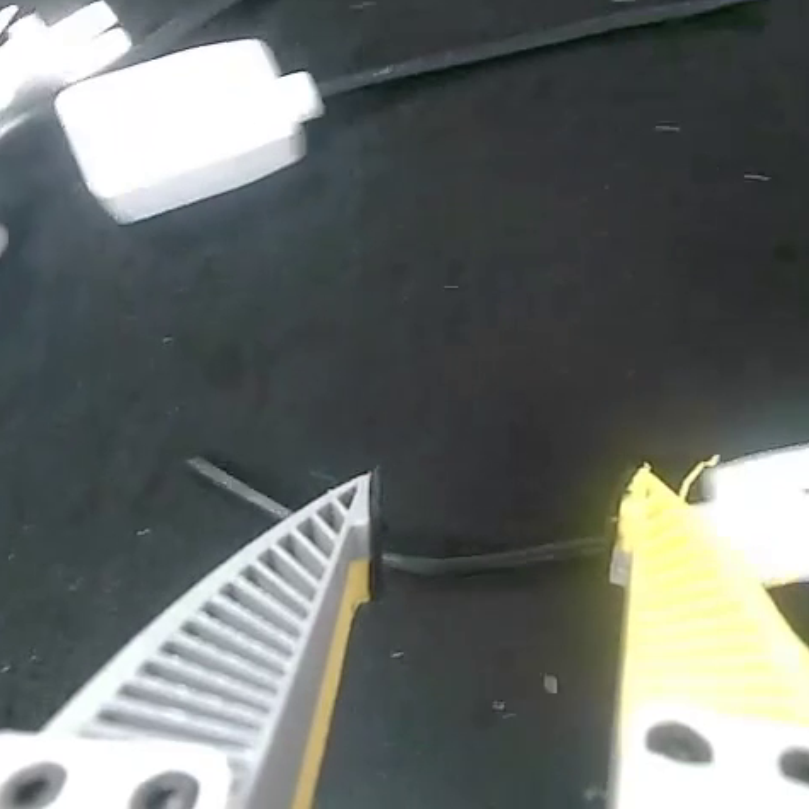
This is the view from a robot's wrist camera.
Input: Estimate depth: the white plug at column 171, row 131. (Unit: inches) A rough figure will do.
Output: approx. 8 in
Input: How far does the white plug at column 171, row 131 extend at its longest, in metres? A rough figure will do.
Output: approx. 0.06 m
